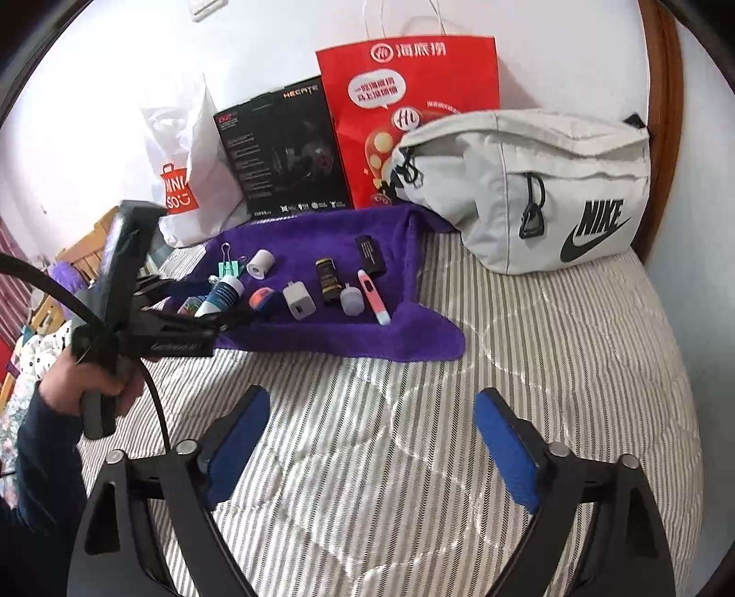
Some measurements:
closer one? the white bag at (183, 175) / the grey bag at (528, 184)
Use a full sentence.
Checking the white bag at (183, 175) against the grey bag at (528, 184), the one with less depth is the grey bag.
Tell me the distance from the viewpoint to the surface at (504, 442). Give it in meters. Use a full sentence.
In this image, the depth of the surface at (504, 442) is roughly 0.078 meters.
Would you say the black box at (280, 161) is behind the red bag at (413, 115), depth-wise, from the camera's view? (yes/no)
Yes.
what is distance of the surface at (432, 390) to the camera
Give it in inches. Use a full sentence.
The distance from the camera to the surface at (432, 390) is 9.1 inches.
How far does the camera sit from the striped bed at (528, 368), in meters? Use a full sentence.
Looking through the camera, the striped bed at (528, 368) is about 0.225 meters away.
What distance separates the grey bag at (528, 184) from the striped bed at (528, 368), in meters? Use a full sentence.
Measured in 3D, the distance from the grey bag at (528, 184) to the striped bed at (528, 368) is 0.171 meters.
